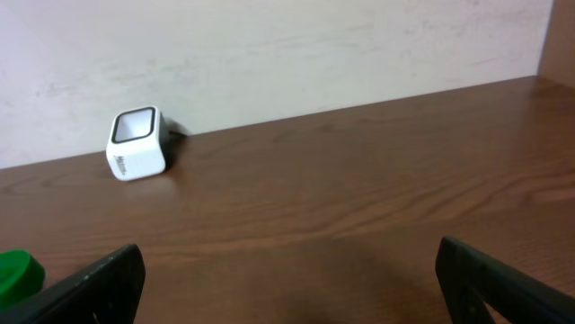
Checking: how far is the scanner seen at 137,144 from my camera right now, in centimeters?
46.3 cm from the camera.

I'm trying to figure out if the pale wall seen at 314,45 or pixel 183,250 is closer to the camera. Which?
Pixel 183,250.

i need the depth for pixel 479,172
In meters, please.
Estimated at 0.366 m.

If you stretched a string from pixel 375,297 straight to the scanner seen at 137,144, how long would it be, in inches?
~16.0 in

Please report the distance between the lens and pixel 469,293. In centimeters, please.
Maybe 8.1 cm.

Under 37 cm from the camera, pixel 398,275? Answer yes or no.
yes

